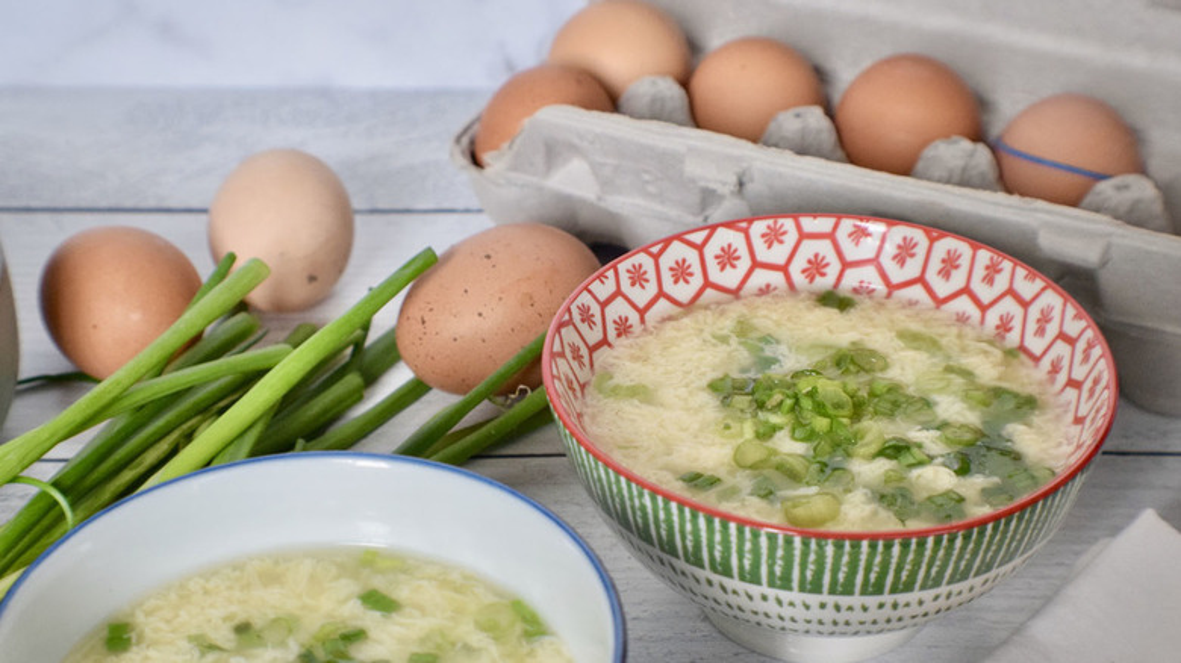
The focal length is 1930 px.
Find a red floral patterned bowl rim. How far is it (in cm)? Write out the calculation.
Position in the image: (806, 532)
Opposite edges: (542, 373), (1115, 413)
Size in pixels = sqrt((1115 - 542)^2 + (413 - 373)^2) = 574 px
Physical size: about 11.8 cm
Distance from the camera = focal length * physical size / size in pixels = 1930 * 11.8 / 574 = 39.7 cm
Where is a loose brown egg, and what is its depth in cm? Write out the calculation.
Position in the image: (488, 303)
Opposite edges: (409, 367), (573, 236)
Size in pixels = sqrt((573 - 409)^2 + (367 - 236)^2) = 210 px
Physical size: about 5.4 cm
Distance from the camera = focal length * physical size / size in pixels = 1930 * 5.4 / 210 = 49.6 cm
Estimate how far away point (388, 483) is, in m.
0.41
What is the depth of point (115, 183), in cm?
65.1
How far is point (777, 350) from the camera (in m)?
0.47
